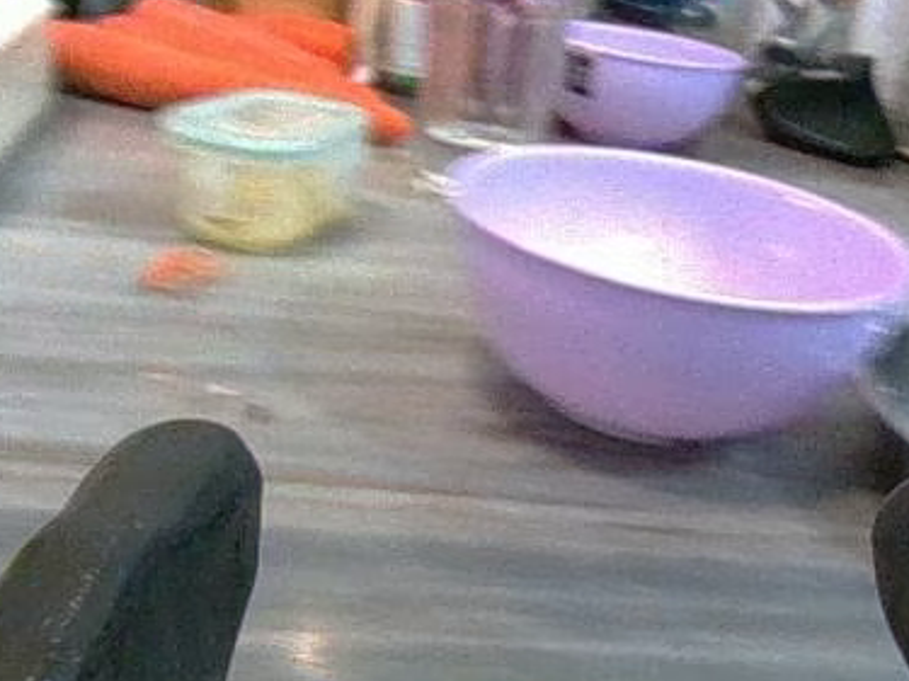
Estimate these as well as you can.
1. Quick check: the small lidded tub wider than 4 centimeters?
Yes
